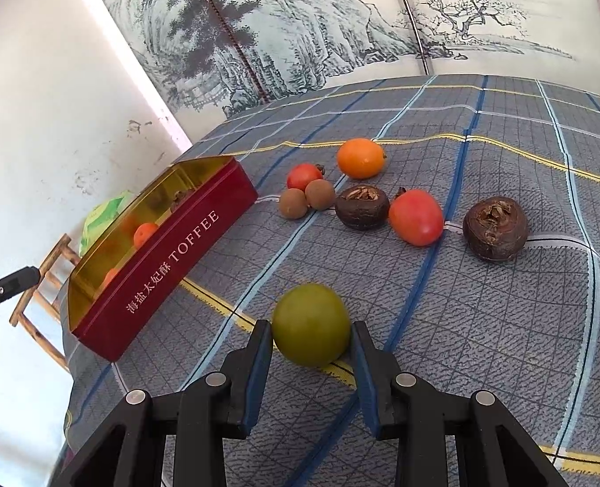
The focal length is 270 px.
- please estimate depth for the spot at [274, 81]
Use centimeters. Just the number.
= 72.3
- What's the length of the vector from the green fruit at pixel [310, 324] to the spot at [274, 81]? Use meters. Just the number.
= 0.815
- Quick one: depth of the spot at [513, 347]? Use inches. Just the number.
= 3.6
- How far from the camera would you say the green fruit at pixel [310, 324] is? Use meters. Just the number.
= 0.107
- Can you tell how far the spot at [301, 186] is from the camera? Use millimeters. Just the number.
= 227
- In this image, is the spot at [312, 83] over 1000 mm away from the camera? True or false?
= false
